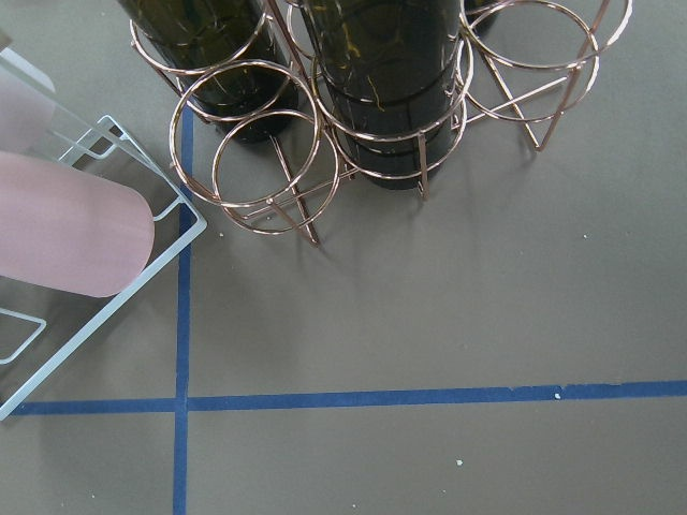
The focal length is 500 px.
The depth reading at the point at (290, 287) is 37.1 centimetres.
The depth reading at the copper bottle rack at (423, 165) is 29.9 centimetres.
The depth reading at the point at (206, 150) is 40.5 centimetres.
